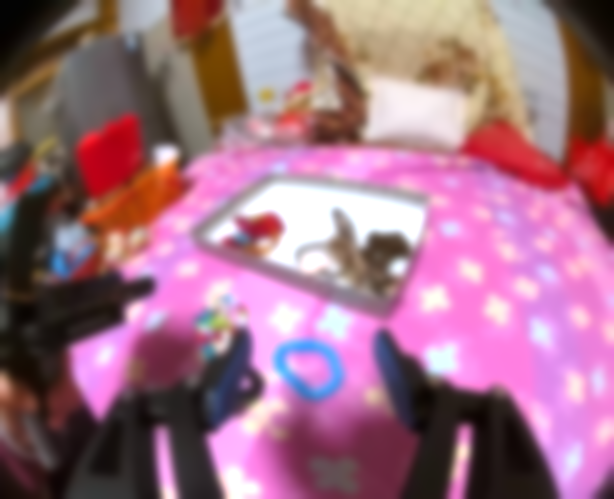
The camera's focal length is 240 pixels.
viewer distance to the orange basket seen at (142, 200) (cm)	48.1
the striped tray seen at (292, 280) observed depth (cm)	26.8
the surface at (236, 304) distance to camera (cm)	26.8
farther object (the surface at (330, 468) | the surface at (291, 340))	surface at (291, 340)
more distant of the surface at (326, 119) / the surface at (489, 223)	surface at (326, 119)
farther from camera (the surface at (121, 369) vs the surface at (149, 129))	surface at (149, 129)
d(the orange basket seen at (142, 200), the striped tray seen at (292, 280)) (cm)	50.4
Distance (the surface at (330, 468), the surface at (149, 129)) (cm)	161.5
